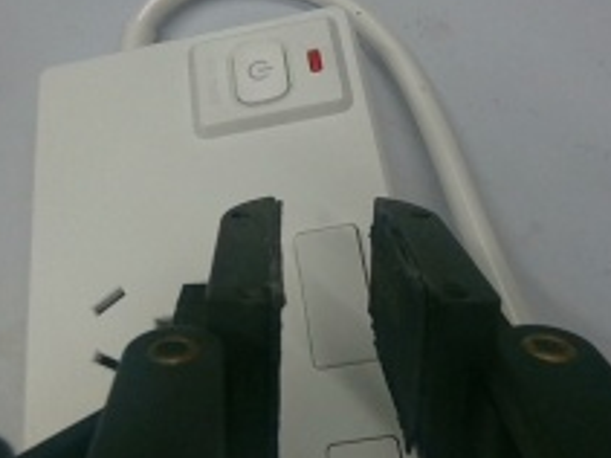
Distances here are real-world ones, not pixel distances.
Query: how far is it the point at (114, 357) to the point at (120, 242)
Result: 2.7 centimetres or so.
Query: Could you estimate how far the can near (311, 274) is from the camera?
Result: I don't see the can anywhere in the frame.
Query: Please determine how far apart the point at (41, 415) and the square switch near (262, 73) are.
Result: approx 9.2 centimetres
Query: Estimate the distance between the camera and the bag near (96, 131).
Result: I don't see any bag in this image.
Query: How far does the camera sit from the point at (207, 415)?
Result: The camera is 6.2 centimetres from the point at (207, 415).
